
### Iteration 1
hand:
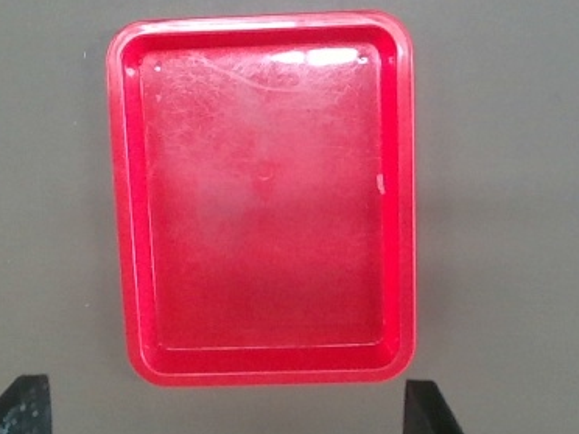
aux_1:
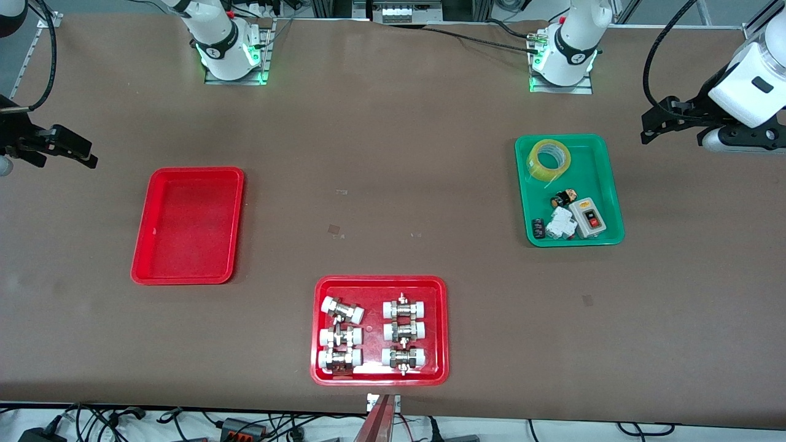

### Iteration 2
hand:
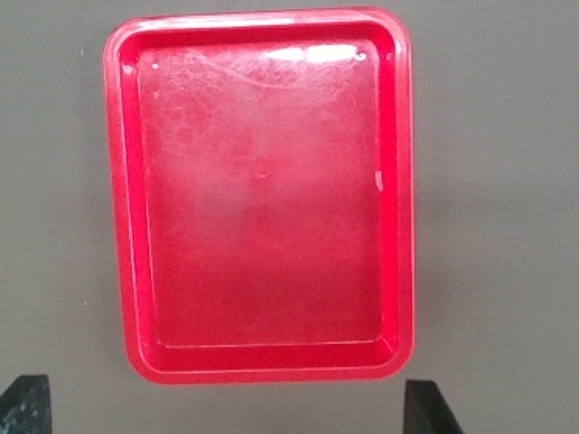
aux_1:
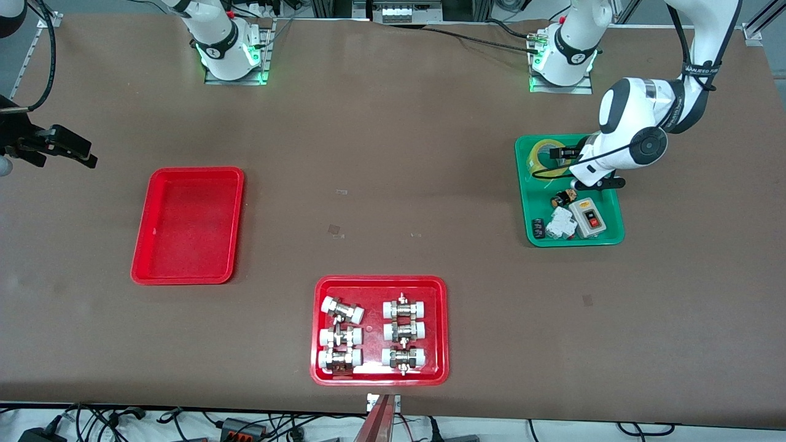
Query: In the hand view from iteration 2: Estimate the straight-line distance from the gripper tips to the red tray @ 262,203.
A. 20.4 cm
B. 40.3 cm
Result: B. 40.3 cm
